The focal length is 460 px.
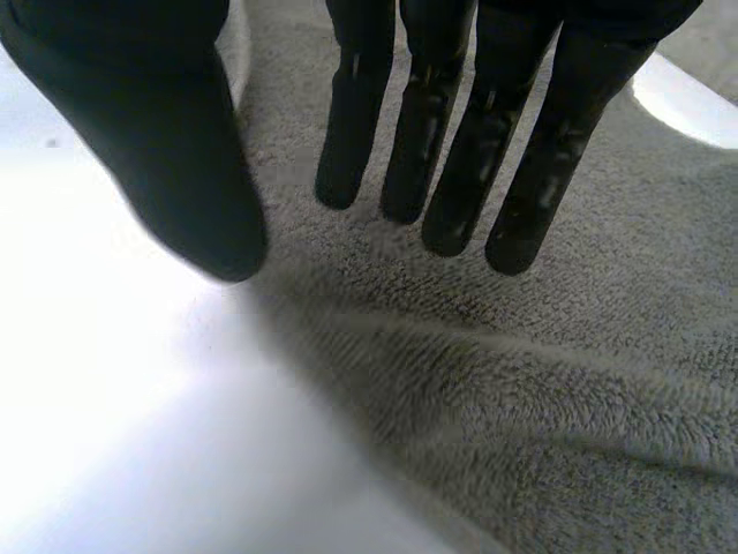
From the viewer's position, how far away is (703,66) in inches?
21.62

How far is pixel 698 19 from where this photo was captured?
544 millimetres

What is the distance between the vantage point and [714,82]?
0.544 meters

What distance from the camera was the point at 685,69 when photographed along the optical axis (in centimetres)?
56.5

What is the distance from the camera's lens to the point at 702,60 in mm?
549
